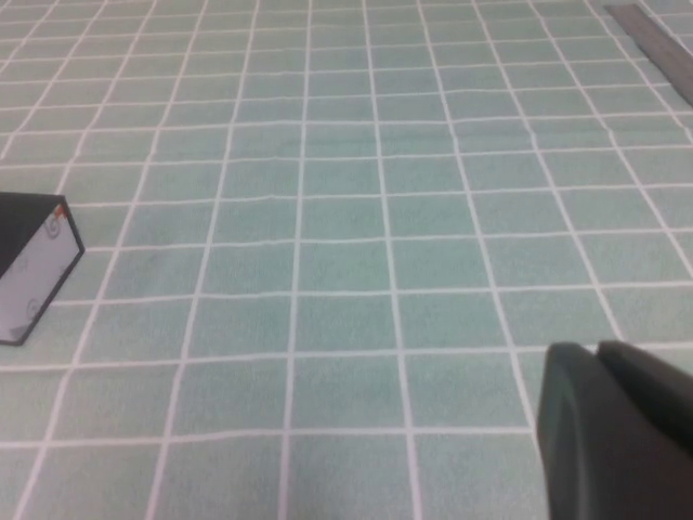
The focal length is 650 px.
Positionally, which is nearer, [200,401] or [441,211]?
[200,401]

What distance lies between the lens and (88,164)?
16.08 inches

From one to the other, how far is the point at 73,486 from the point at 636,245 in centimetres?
28.3

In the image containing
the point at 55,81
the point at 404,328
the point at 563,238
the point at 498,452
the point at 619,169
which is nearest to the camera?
the point at 498,452

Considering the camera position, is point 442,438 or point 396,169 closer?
point 442,438

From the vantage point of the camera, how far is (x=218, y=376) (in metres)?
0.280

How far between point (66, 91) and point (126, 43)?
0.085 m

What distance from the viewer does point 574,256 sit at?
1.085 ft

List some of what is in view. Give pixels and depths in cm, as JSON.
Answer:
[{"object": "grey strip", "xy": [650, 38], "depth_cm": 51.9}]

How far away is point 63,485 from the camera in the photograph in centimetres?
24.5

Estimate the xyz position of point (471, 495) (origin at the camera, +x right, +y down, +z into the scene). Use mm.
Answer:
(48, 82, 237)

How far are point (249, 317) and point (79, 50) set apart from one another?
350 mm

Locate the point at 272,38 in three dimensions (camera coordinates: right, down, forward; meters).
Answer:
(-0.054, -0.190, 0.544)

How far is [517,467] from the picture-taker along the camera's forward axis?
0.244 metres

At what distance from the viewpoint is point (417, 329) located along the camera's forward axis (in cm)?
29.7

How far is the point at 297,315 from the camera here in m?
0.306

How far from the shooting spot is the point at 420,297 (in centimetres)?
31.3

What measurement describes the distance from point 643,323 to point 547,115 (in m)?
0.189
